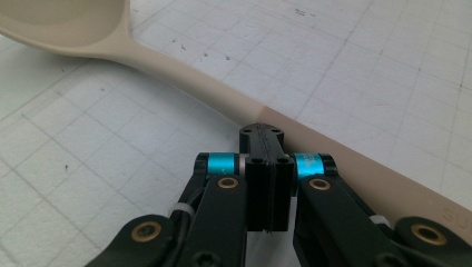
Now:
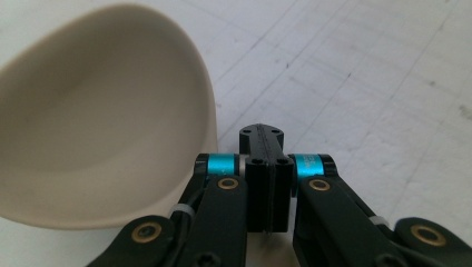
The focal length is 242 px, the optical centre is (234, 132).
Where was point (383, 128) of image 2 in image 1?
[247, 19]
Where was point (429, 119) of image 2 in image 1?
[276, 15]
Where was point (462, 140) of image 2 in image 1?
[293, 24]
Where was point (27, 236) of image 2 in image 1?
out of view
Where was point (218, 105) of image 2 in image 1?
[137, 10]
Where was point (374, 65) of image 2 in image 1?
out of view
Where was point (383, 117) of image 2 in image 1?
[248, 14]
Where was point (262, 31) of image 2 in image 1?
out of view
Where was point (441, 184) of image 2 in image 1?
[277, 43]
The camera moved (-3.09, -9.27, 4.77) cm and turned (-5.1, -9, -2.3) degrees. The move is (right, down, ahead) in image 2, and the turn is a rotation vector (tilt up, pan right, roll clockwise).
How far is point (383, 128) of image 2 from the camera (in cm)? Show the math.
Match in image 1: (247, 19)
Lens distortion: small
Without the rotation = (247, 19) rotated by (5.1, 9, 2.3) degrees = (293, -10)
Parallax in y = -10 - 128 = -138 px
Pixels from centre = -10 - 132 = -142 px
Depth = (focal length * move down - pixels from centre * move ahead) / parallax = (242 * (-9.27) - (-142) * 4.77) / (-138) = (-2243.34 - (-677.34)) / (-138) = -1566 / (-138) = 11.3 cm
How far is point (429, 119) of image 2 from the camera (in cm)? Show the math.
Match in image 1: (276, 15)
Lens distortion: small
Without the rotation = (276, 15) rotated by (5.1, 9, 2.3) degrees = (326, -16)
Parallax in y = -16 - 119 = -135 px
Pixels from centre = -16 - 132 = -148 px
Depth = (focal length * move down - pixels from centre * move ahead) / parallax = (242 * (-9.27) - (-148) * 4.77) / (-135) = (-2243.34 - (-705.96)) / (-135) = -1537.38 / (-135) = 11.4 cm
